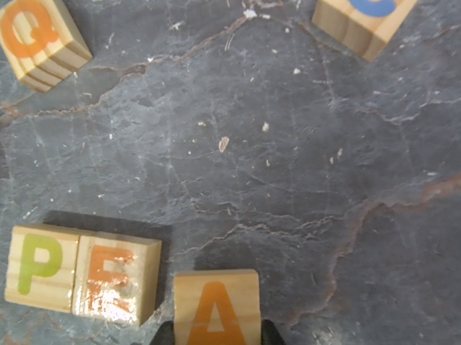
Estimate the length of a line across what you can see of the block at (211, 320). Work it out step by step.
Real size ≈ 3.1 cm
Opposite edges: (174, 321), (260, 319)
Apparent size = √((260 - 174)² + (321 - 319)²) = 86 px
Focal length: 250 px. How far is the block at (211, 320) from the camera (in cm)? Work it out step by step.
Distance from the camera = focal length × real size / apparent size = 250 × 3.1 / 86 = 9.0 cm
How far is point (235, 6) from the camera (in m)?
0.114
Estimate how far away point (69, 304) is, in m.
0.101
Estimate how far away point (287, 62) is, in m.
0.110
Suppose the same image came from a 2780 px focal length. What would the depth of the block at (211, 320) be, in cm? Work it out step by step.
Distance from the camera = focal length × real size / apparent size = 2780 × 3.1 / 86 = 100.2 cm
